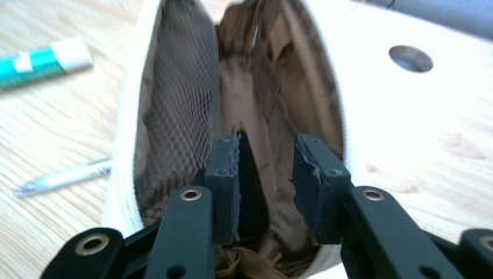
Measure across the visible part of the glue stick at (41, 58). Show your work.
Actual size ≈ 2.6 cm
Endpoints: (39, 49), (46, 77)
Size in pixels = √((46 − 39)² + (77 − 49)²) = 29 px
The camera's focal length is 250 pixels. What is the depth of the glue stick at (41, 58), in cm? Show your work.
Distance = focal length × actual size / size in pixels = 250 × 2.6 / 29 = 22.4 cm
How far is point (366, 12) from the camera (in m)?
0.33
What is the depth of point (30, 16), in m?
0.31
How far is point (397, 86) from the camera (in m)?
0.26
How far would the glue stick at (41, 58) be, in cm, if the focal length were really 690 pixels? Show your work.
Distance = focal length × actual size / size in pixels = 690 × 2.6 / 29 = 61.9 cm
